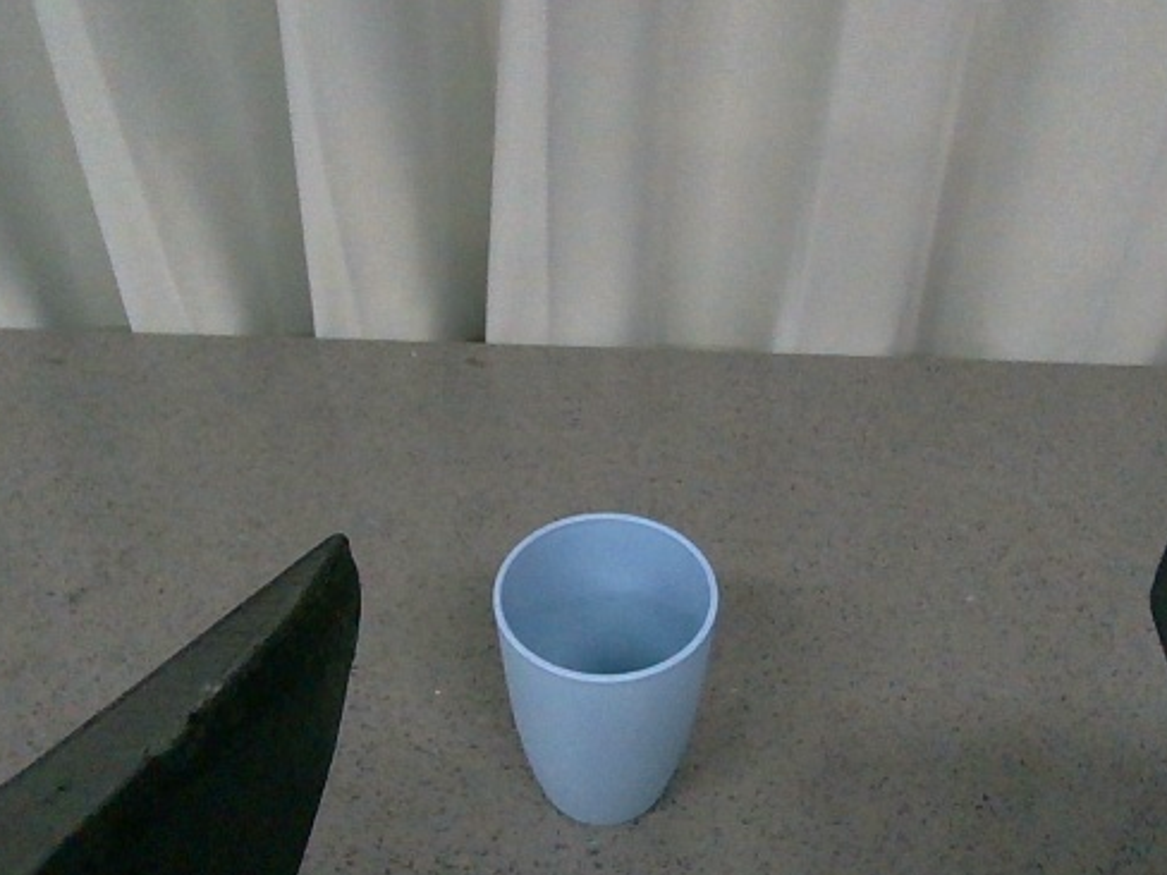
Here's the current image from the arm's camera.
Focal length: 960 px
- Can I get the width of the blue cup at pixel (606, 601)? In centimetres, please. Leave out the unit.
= 6.6
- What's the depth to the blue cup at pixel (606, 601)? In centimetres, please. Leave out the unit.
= 38.1
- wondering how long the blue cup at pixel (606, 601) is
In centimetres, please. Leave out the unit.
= 11.4
